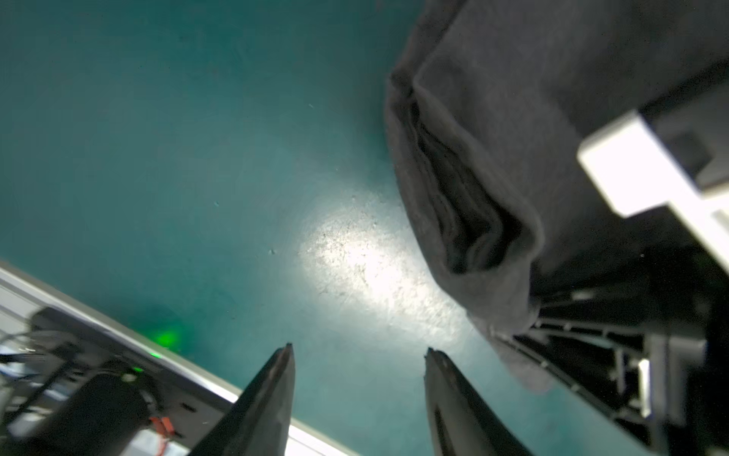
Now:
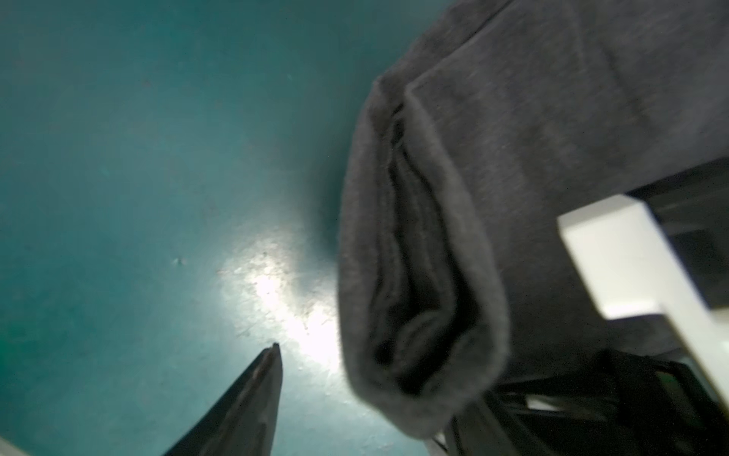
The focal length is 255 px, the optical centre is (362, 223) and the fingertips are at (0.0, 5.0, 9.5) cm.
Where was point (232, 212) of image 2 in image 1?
[296, 211]
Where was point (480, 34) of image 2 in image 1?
[462, 11]
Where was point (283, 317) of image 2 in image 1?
[347, 276]
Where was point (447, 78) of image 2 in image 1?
[443, 59]
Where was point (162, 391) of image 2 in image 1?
[283, 335]
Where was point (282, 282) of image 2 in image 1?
[340, 252]
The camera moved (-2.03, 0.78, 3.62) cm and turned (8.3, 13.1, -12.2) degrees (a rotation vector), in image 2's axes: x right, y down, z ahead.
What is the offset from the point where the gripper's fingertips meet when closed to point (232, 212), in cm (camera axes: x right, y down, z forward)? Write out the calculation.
In image 1: (296, 211)
Lens distortion: small
With the camera's turn undone = (296, 211) rotated by (-8.3, -13.1, 12.2) degrees = (230, 227)
Disparity in y = 227 - 212 = 15 px
Pixels from centre = 227 - 223 = 4 px
Depth = (focal length × move down - pixels from centre × move ahead) / disparity = (255 × 0.78 - 4 × 3.62) / 15 = (198.9 - 14.48) / 15 = 184.42 / 15 = 12.3 cm
Right of the camera = (x - centre x) × depth / focal length = (232 - 362) × 12.3 / 255 = -6.3 cm
Down from the camera = (y - centre y) × depth / focal length = (212 - 223) × 12.3 / 255 = -0.5 cm
Offset = (right, down, depth) - fingertips = (-6.3, -0.5, 12.3) - (0.0, 5.0, 9.5) = (-6.3, -5.5, 2.8) cm
Would the fingertips close on that exact spot? no
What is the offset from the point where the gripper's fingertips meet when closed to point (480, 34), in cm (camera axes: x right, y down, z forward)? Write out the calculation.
In image 1: (462, 11)
Lens distortion: small
With the camera's turn undone = (462, 11) rotated by (-8.3, -13.1, 12.2) degrees = (425, 94)
Disparity in y = 94 - 34 = 60 px
Pixels from centre = 94 - 223 = -129 px
Depth = (focal length × move down - pixels from centre × move ahead) / disparity = (255 × 0.78 - (-129) × 3.62) / 60 = (198.9 - (-466.98)) / 60 = 665.88 / 60 = 11.1 cm
Right of the camera ≈ 5.1 cm
Down from the camera ≈ -7.7 cm
Offset = (right, down, depth) - fingertips = (5.1, -7.7, 11.1) - (0.0, 5.0, 9.5) = (5.1, -12.7, 1.6) cm
Would the fingertips close on that exact spot? no
